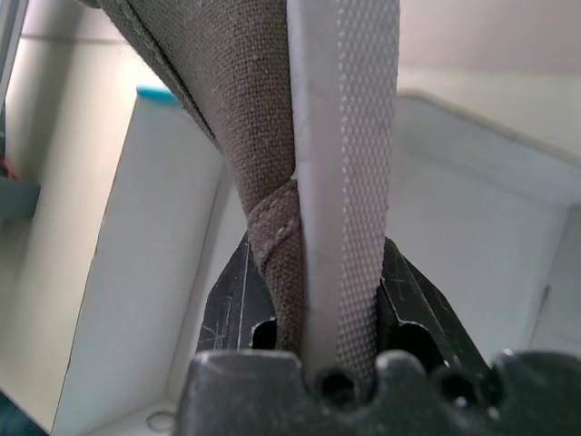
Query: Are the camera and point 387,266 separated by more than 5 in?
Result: no
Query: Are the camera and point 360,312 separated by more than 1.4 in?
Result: yes
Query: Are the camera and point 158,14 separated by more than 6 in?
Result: no
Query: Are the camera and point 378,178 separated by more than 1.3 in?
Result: yes
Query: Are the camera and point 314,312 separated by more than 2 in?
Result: yes
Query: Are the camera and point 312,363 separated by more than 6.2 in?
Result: no
